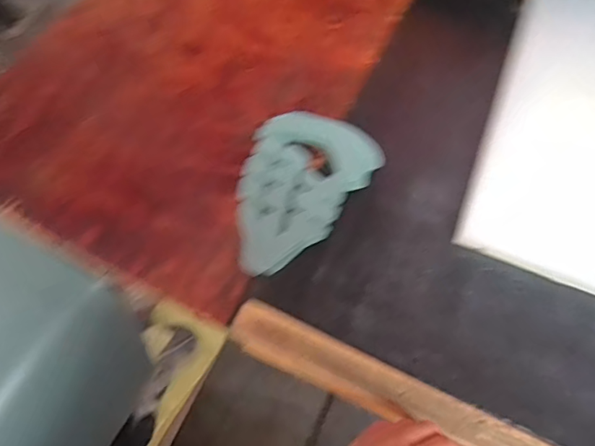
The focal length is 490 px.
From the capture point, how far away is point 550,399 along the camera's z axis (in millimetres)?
447

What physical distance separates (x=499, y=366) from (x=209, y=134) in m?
0.402

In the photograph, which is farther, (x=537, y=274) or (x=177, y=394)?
(x=177, y=394)

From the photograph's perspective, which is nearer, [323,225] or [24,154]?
[323,225]

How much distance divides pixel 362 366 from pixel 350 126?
27.4cm

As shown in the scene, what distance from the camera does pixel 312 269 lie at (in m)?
0.502

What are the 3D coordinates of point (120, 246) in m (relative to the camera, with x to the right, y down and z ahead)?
(-0.183, 0.024, 0.505)

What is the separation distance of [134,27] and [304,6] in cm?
23.3

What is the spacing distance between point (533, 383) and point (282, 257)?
265mm

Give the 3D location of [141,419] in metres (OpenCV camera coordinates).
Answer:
(-0.348, 0.438, 1.087)

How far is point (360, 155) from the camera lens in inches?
21.49

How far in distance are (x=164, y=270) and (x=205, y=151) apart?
0.153 metres

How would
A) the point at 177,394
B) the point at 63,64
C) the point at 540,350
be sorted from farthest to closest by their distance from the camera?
1. the point at 177,394
2. the point at 63,64
3. the point at 540,350

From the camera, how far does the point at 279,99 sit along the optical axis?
608 mm

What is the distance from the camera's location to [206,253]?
0.503 m

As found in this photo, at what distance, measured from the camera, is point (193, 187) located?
541 mm

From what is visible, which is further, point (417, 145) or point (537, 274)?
point (417, 145)

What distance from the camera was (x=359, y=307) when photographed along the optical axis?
0.490 m

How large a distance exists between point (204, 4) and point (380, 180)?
1.219ft

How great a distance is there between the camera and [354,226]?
1.685 ft

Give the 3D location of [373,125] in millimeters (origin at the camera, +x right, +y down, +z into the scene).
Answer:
(91, -117, 584)

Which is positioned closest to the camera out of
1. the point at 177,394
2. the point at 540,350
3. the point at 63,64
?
the point at 540,350

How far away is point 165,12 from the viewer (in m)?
0.680
